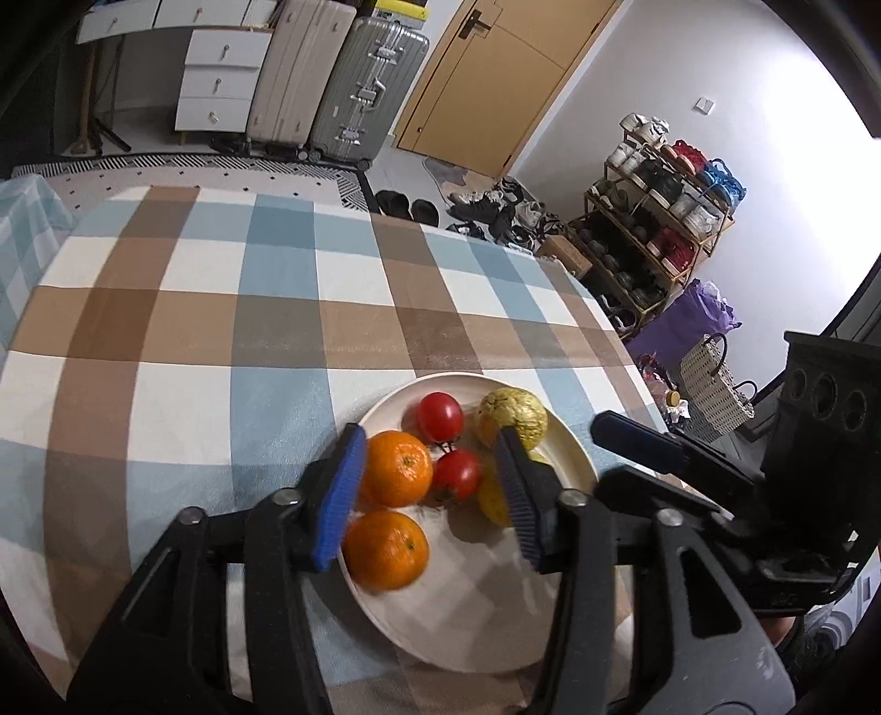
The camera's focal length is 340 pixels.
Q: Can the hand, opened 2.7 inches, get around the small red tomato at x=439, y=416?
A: Yes
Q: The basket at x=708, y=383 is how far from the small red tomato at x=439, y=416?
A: Looks like 42.7 inches.
